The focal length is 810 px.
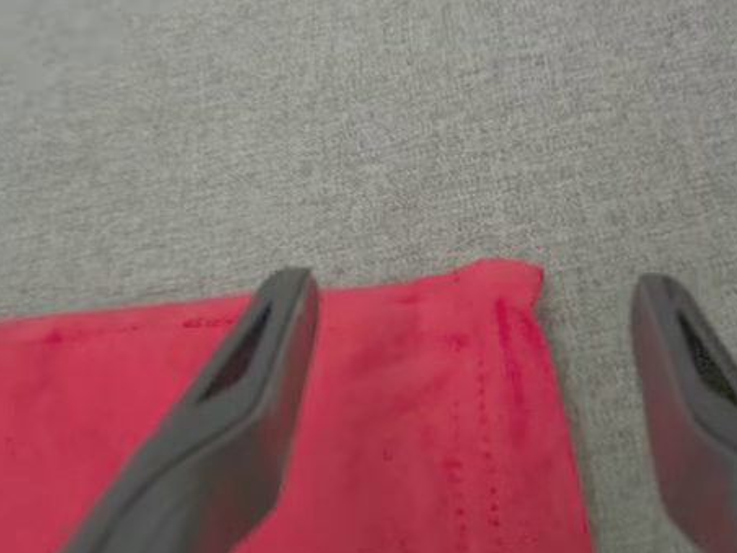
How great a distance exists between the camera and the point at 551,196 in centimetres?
14.7

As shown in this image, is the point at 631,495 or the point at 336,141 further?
the point at 336,141

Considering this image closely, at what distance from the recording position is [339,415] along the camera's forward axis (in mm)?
137

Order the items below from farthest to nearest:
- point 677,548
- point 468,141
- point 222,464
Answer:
point 468,141, point 677,548, point 222,464

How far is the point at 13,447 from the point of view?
15.6 centimetres

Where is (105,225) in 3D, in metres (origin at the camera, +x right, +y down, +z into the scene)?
(-0.055, -0.011, 0.181)

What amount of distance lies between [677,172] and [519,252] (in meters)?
0.033

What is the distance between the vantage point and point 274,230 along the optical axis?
16.5cm

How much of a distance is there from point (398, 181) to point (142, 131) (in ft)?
0.218

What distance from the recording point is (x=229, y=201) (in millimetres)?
172

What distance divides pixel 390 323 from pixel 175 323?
4.2cm

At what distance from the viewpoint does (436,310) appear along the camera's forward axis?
5.42 inches

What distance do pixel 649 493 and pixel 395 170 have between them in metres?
0.076

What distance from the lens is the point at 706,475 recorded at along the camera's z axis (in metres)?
0.078

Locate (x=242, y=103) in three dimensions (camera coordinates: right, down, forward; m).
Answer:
(-0.028, -0.039, 0.184)

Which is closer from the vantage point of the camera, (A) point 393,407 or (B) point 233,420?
(B) point 233,420

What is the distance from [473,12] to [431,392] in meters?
0.087

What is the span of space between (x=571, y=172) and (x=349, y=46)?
2.45 inches

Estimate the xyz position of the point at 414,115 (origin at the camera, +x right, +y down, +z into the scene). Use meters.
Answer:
(0.010, -0.033, 0.165)

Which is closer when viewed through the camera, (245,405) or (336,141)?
(245,405)

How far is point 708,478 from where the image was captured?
0.254ft

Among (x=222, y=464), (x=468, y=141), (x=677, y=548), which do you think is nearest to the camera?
(x=222, y=464)

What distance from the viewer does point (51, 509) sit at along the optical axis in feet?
0.487
